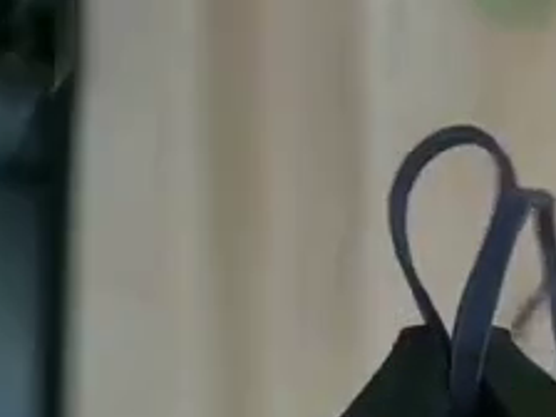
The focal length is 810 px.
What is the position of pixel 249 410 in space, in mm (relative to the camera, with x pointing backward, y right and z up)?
(-305, -10, -76)

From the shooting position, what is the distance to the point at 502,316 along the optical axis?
25.7 centimetres

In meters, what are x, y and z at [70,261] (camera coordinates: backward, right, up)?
(-0.367, -0.089, -0.024)

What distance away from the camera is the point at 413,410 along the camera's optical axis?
78mm

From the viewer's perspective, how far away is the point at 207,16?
34.4 centimetres

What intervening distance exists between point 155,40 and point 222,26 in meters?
0.035

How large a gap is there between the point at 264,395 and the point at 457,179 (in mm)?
108

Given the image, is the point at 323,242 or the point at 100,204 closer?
the point at 323,242

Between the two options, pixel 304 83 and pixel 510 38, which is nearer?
pixel 510 38

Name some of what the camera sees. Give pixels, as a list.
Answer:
- thin greyish band [457,217]

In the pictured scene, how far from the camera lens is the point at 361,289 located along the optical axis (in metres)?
0.286

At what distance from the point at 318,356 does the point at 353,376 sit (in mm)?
16

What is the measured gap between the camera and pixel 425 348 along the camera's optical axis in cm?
9.6

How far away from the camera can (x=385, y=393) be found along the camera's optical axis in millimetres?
83

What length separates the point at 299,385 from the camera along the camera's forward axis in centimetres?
29.5

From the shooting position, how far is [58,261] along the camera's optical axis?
1.216 ft

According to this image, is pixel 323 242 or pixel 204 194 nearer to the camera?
pixel 323 242

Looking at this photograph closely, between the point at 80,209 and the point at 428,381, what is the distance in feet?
0.982
